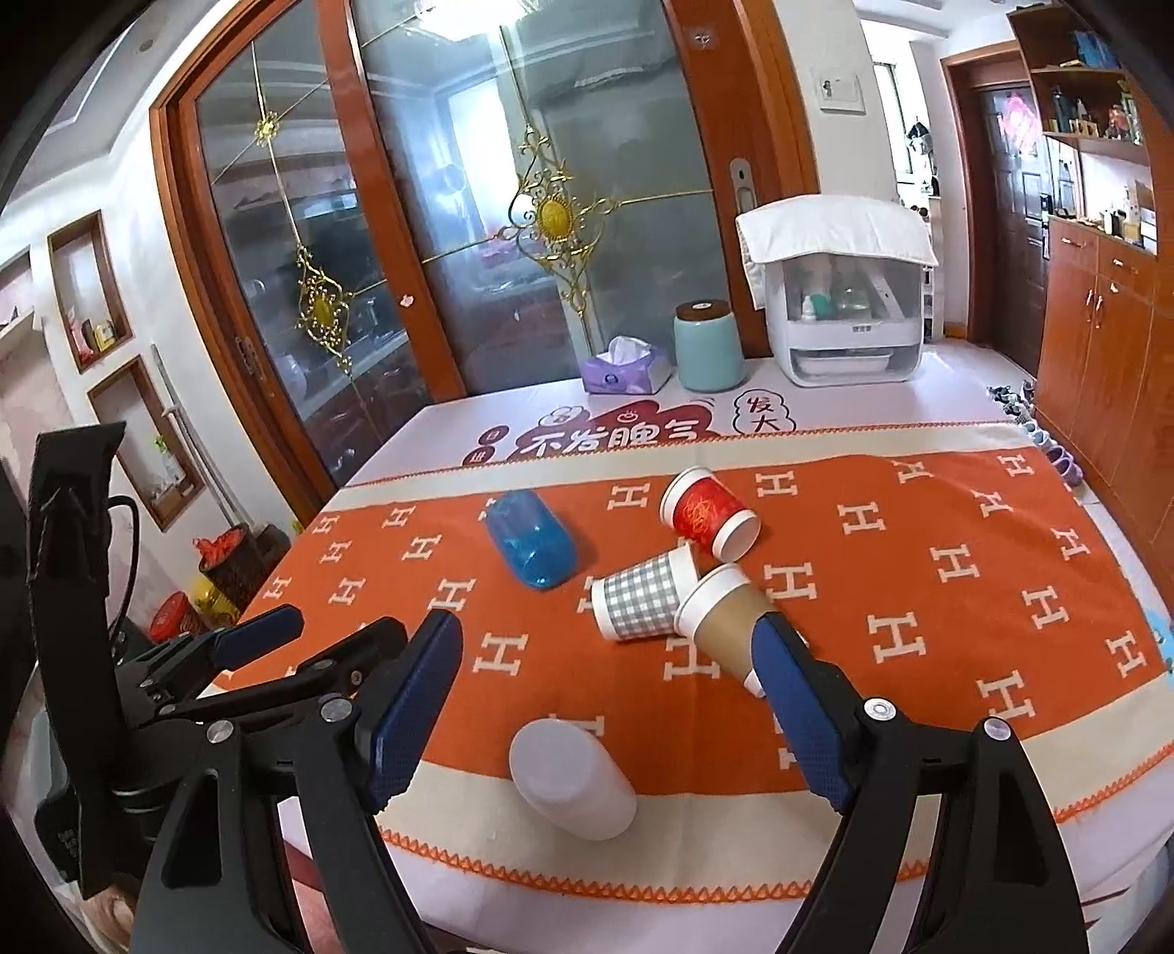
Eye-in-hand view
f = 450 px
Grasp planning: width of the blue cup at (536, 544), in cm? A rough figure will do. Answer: 7 centimetres
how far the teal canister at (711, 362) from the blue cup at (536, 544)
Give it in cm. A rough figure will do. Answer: 44 centimetres
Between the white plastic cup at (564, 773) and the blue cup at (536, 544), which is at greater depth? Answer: the blue cup
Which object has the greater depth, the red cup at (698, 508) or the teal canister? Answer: the teal canister
